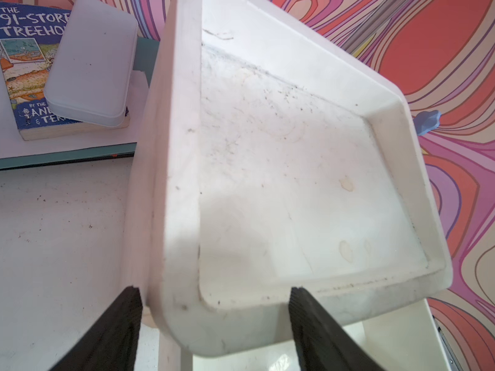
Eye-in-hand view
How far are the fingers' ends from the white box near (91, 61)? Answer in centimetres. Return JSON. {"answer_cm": 33.5}
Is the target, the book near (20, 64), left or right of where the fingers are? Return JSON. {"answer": "left"}
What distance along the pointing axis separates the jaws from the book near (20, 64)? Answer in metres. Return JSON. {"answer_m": 0.248}
